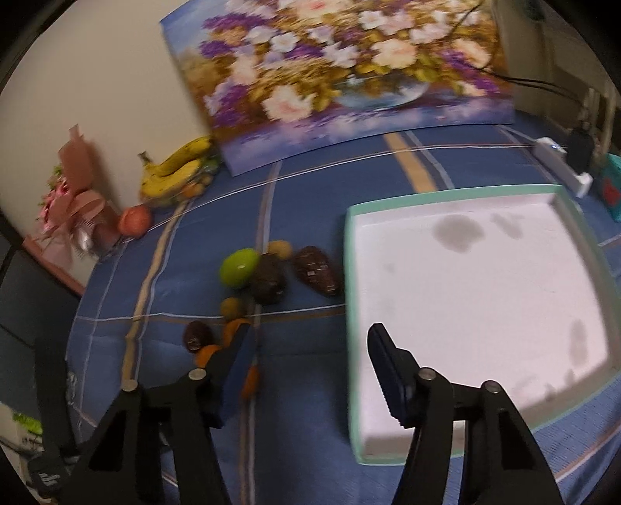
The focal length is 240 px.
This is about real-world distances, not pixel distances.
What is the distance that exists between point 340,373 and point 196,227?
328 mm

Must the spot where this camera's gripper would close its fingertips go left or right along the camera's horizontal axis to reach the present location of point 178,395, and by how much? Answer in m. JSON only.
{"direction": "left", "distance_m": 0.045}

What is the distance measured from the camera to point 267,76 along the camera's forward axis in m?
0.295

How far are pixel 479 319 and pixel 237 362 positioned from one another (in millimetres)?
190

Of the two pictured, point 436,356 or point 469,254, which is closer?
point 436,356

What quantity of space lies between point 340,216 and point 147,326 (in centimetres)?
31.6

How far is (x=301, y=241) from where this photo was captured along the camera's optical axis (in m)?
0.275

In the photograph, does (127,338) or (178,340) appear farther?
(127,338)

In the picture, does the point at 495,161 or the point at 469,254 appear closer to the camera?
the point at 469,254

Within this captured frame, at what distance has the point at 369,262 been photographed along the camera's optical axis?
23.1cm

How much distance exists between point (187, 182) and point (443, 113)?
1.666 feet

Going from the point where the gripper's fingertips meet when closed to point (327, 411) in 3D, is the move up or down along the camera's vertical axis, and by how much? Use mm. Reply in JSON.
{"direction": "down", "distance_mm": 82}

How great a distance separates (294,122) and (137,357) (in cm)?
45.1

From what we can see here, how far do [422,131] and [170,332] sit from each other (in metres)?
0.501

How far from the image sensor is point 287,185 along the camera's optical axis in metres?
0.345

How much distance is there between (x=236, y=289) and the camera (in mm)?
270

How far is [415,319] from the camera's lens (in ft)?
0.609

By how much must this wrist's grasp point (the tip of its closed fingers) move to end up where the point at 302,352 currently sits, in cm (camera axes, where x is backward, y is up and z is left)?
(-7.7, -4.1, 0.8)

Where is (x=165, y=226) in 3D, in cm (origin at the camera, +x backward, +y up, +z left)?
(-42.4, 8.4, 29.8)

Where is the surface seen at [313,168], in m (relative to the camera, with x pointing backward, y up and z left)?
(-0.352, 0.156, -0.005)

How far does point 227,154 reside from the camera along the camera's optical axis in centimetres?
40.1

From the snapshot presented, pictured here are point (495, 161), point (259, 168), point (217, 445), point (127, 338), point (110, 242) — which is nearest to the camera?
point (217, 445)

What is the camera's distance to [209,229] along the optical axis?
0.353 m

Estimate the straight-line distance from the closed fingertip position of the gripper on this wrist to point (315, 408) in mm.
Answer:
93

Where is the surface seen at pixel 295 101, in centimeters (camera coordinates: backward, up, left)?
(-32.8, 27.6, 2.4)

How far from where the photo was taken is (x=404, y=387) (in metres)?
0.068

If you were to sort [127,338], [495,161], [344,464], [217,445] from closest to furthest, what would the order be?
[344,464] → [217,445] → [495,161] → [127,338]
